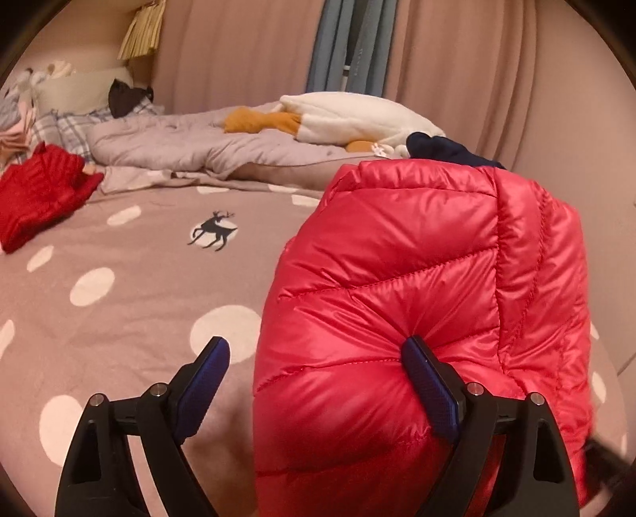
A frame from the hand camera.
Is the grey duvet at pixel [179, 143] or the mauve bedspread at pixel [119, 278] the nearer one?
mauve bedspread
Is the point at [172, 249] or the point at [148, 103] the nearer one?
point at [172, 249]
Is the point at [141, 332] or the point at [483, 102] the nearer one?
point at [141, 332]
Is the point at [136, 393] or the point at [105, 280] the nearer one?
point at [136, 393]
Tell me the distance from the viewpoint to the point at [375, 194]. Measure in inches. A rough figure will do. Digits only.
5
